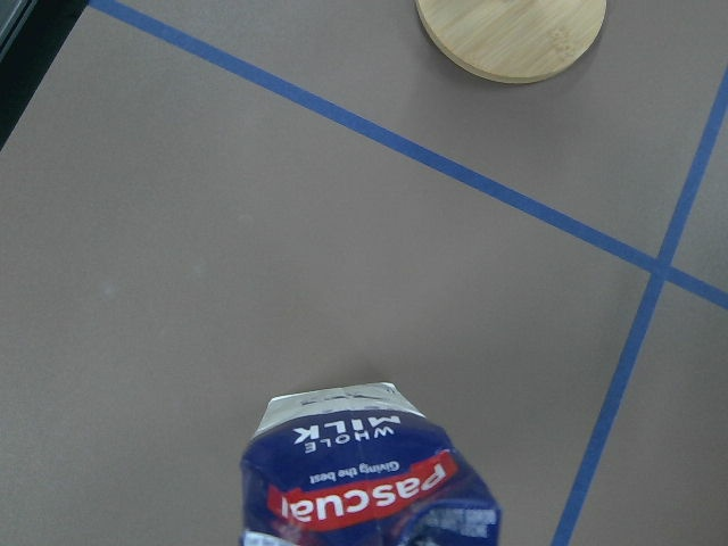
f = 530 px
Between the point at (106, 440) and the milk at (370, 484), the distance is 0.211 m.
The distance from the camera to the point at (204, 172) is 0.320 m.
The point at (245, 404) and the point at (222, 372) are 0.023 m apart.
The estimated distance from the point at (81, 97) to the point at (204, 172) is 0.086 m.
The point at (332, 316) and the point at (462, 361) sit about 0.083 m from each other.
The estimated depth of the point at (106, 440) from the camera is 0.299 m.
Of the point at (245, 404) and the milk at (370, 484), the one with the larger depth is the point at (245, 404).
